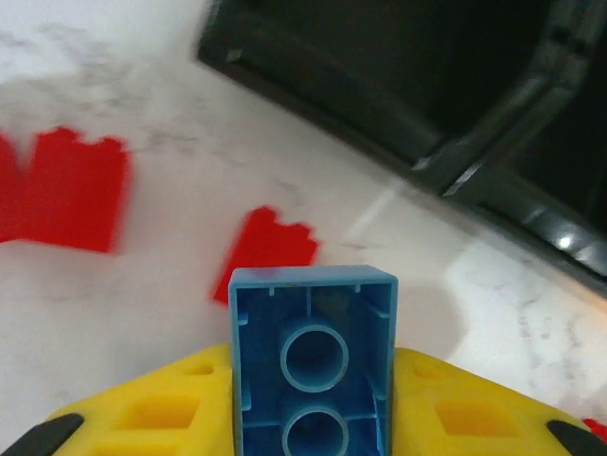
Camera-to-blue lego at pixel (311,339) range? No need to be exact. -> 0.09 metres.
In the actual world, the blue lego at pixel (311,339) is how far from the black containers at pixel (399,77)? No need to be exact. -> 0.17 metres.
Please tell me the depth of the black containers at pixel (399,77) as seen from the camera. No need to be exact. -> 0.22 metres.
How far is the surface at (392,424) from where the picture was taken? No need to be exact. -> 0.08 metres.
